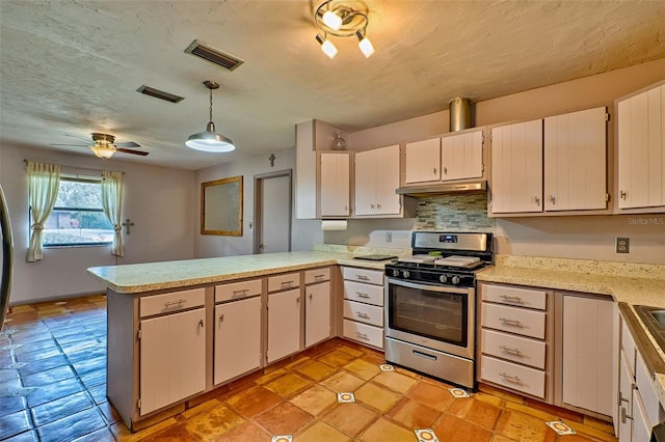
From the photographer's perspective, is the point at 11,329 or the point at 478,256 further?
the point at 11,329

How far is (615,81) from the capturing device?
2.36 meters

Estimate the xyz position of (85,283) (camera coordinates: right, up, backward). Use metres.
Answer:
(-4.19, -1.07, -5.33)

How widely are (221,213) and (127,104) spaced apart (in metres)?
3.25

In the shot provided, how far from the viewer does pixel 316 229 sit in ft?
14.1

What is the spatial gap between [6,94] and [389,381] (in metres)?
4.21

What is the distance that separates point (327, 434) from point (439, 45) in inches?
102

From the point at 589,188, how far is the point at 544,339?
1.12 metres

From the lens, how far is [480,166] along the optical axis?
8.87 feet

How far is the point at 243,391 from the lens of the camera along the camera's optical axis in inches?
95.0

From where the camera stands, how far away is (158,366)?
1983 mm

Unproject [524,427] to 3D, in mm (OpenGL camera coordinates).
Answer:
(1208, -1307, -1979)

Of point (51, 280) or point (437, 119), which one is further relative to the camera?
point (51, 280)

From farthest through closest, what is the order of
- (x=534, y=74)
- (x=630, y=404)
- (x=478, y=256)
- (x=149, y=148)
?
(x=149, y=148) → (x=478, y=256) → (x=534, y=74) → (x=630, y=404)

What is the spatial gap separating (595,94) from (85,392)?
14.8 feet

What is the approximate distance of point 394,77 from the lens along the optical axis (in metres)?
2.51

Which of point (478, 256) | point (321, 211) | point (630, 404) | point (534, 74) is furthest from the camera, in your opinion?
point (321, 211)

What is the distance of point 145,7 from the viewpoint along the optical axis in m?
1.71

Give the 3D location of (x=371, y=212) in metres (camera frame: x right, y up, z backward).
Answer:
(0.42, 0.10, -3.38)

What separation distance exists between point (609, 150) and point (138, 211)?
679 cm

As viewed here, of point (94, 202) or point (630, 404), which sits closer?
point (630, 404)

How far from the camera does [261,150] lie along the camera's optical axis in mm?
5000

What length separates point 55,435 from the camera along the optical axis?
1908 mm
